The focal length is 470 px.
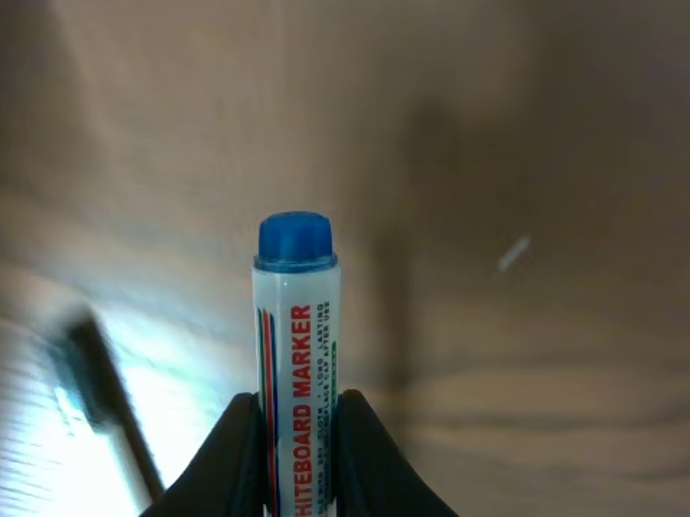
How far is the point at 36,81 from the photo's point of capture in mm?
167

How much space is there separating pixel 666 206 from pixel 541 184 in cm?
5.1

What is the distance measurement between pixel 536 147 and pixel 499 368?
3.48 inches

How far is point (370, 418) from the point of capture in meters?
0.082

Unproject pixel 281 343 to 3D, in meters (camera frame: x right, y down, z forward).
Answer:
(-0.011, 0.014, 0.079)

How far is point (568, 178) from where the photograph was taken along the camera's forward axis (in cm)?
19.0

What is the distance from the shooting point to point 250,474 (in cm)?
7.3

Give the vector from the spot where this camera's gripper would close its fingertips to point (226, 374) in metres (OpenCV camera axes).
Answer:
(-0.038, 0.011, 0.086)

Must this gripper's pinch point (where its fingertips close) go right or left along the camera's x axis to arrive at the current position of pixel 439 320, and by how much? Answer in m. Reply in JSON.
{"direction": "right", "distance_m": 0.046}

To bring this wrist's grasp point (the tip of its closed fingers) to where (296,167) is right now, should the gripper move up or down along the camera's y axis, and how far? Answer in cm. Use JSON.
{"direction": "up", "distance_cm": 7.0}

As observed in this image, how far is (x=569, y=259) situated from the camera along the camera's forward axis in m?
0.192

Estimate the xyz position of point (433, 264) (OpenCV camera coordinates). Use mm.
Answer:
(34, 3, 187)

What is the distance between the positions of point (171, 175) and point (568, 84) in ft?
0.518

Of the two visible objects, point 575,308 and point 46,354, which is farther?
point 575,308

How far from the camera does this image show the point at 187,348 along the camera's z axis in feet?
0.587

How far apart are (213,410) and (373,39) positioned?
0.516 feet

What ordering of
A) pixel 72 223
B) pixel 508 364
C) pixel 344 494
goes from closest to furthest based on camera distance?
1. pixel 344 494
2. pixel 72 223
3. pixel 508 364

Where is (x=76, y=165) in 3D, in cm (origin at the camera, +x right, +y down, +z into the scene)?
(-10.3, -3.6, 17.0)

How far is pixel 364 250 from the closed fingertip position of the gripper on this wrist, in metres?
0.098

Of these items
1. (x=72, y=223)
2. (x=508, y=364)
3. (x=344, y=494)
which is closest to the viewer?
(x=344, y=494)

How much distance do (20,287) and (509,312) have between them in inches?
7.59

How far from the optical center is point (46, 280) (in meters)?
0.172

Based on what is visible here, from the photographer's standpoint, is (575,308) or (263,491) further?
(575,308)

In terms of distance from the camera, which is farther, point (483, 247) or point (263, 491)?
point (483, 247)

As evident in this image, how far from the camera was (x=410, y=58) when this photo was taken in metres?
0.181

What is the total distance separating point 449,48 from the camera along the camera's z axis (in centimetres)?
18.3

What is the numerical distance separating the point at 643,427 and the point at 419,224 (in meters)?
0.123
